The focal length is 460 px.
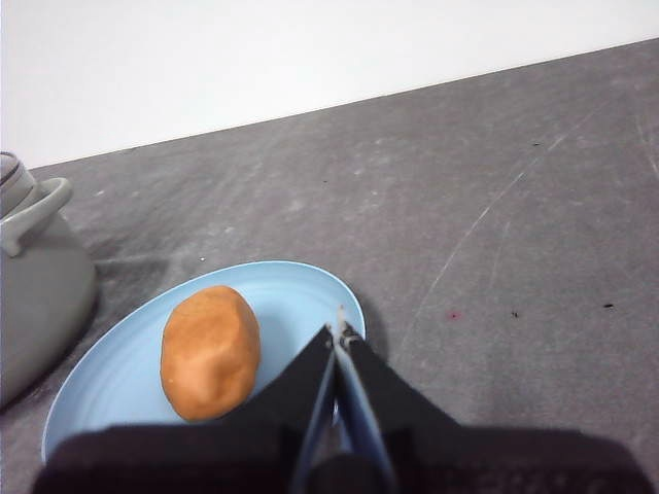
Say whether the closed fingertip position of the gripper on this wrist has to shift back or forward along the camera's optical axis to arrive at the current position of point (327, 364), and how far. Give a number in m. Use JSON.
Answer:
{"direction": "back", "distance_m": 0.031}

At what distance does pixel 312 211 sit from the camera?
474mm

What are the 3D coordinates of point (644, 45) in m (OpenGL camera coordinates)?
(0.414, 0.270, -0.626)

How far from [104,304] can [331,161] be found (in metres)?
0.297

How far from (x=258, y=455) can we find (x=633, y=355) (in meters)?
0.256

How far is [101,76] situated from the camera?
79.8cm

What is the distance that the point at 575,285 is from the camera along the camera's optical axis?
29.7cm

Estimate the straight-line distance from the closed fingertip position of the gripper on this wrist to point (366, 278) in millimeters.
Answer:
226

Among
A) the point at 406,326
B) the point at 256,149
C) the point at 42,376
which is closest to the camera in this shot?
the point at 406,326

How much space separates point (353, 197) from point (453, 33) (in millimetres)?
363

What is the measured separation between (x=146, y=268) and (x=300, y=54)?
44.5 centimetres

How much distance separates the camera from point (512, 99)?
1.923 feet

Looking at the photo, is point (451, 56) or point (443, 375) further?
point (451, 56)

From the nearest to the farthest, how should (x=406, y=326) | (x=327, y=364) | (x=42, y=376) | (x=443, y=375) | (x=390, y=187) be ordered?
(x=327, y=364) < (x=443, y=375) < (x=406, y=326) < (x=42, y=376) < (x=390, y=187)

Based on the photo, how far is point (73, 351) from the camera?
371 millimetres

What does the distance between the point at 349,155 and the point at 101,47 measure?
1.632ft

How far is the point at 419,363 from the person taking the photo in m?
0.277

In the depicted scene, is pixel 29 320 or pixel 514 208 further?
pixel 514 208

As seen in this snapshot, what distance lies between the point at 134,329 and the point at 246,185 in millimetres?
268

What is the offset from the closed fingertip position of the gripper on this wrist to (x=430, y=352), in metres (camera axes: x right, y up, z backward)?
(0.057, -0.039, -0.148)

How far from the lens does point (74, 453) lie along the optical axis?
5.3 centimetres

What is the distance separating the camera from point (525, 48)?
2.209ft

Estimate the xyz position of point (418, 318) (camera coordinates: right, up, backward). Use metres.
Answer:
(0.054, -0.049, -0.309)

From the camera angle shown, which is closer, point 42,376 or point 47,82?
point 42,376

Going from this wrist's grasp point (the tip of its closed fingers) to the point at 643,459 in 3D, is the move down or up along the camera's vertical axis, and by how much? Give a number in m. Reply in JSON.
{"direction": "down", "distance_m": 0.068}

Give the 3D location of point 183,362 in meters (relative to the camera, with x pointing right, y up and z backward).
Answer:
(-0.081, -0.062, -0.246)

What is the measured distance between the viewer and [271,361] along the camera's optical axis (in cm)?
30.3
